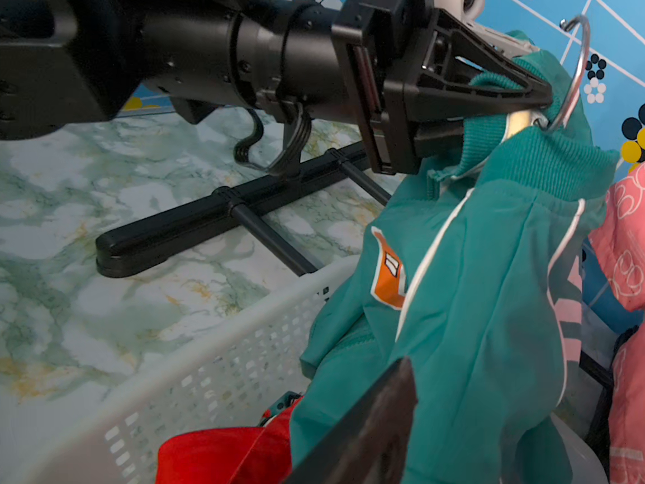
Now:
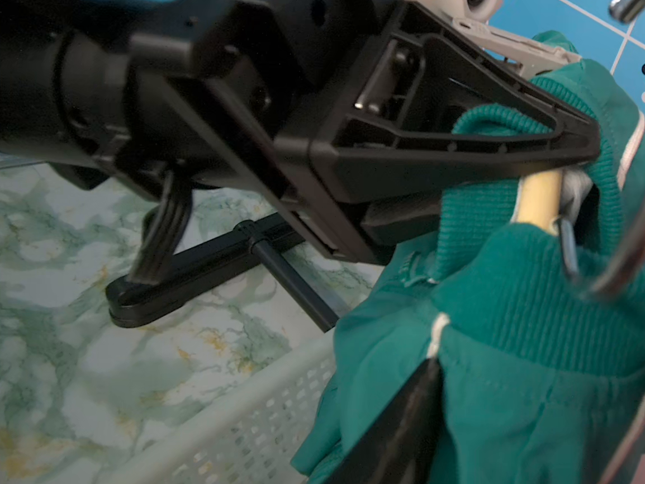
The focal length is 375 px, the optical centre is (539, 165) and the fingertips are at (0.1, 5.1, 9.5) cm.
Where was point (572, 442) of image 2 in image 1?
[545, 220]
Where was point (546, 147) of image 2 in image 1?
[523, 97]
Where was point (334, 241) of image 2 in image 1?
[390, 156]
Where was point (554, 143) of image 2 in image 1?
[527, 95]
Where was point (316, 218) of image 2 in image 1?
[386, 136]
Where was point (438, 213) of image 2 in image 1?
[462, 132]
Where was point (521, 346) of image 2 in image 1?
[520, 179]
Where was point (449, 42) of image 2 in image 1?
[464, 34]
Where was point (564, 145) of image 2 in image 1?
[533, 96]
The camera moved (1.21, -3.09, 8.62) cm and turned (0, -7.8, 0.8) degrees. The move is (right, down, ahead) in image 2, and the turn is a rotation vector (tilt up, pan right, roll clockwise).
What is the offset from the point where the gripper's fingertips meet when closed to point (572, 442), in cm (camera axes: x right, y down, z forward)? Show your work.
Same point in image 1: (545, 220)
Lens distortion: small
Corrected for the turn = (545, 220) rotated by (0, 7.8, -0.8) degrees = (597, 220)
Disparity in y = 220 - 442 = -222 px
Pixels from centre = 220 - 165 = 55 px
Depth = (focal length * move down - pixels from centre * move ahead) / disparity = (375 * (-3.09) - 55 * 8.62) / (-222) = (-1158.75 - 474.1) / (-222) = -1632.85 / (-222) = 7.4 cm
Right of the camera: about 0.6 cm
Down from the camera: about 5.1 cm
From the fingertips = (right, down, depth) - fingertips = (0.6, 5.1, 7.4) - (0.1, 5.1, 9.5) = (0.5, 0.0, -2.1) cm
Between the fingers? yes
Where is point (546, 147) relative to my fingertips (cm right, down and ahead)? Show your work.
Same point in image 1: (523, 97)
Lens distortion: small, but non-square pixels can throw off triangulation
Depth: about 11.6 cm
Right of the camera = (x - centre x) * depth / focal length = (546 - 539) * 11.6 / 375 = 0.2 cm
Down from the camera = (y - centre y) * depth / focal length = (147 - 165) * 11.6 / 375 = -0.6 cm
From the fingertips = (right, down, depth) - fingertips = (0.2, -0.6, 11.6) - (0.1, 5.1, 9.5) = (0.1, -5.7, 2.1) cm
Between the fingers? no
